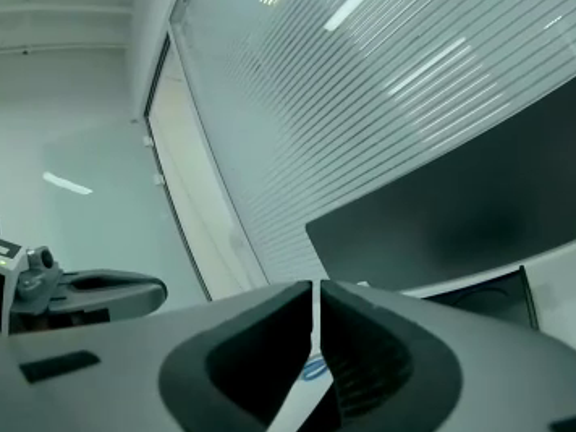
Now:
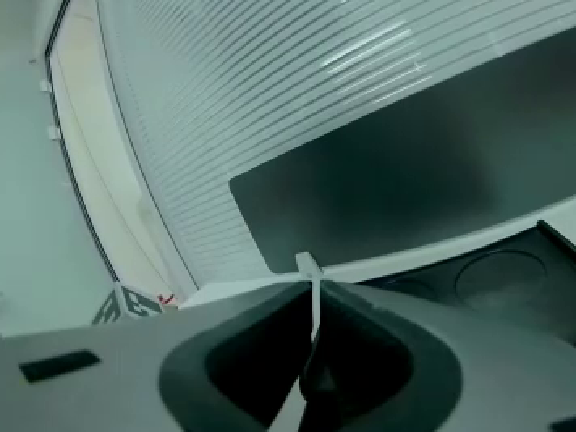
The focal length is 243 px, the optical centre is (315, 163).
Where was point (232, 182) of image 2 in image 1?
[309, 225]
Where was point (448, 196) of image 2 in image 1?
[476, 237]
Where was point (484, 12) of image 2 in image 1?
[493, 73]
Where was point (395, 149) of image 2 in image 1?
[428, 201]
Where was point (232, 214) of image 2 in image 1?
[309, 250]
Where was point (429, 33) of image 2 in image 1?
[448, 100]
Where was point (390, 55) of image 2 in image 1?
[420, 124]
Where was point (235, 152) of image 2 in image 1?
[311, 203]
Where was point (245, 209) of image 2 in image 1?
[320, 247]
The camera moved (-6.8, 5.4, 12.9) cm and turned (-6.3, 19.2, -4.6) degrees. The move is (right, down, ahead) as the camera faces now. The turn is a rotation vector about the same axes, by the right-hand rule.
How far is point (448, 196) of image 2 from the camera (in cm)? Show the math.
Same point in image 1: (476, 237)
Lens distortion: too large to triangulate
Depth ≈ 34.8 cm
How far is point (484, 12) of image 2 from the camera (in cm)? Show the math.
Same point in image 1: (493, 73)
Lens distortion: too large to triangulate
Depth ≈ 29.8 cm
